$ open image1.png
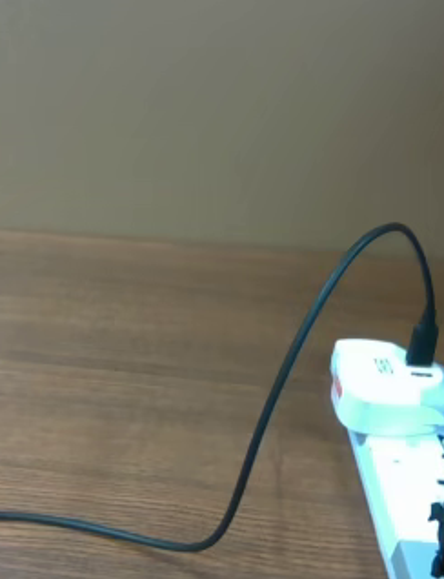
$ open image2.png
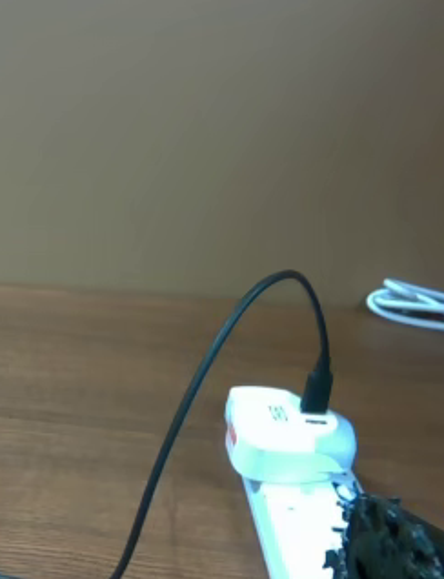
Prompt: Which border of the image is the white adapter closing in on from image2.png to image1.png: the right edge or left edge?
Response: Right edge

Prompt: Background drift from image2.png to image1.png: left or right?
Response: Right

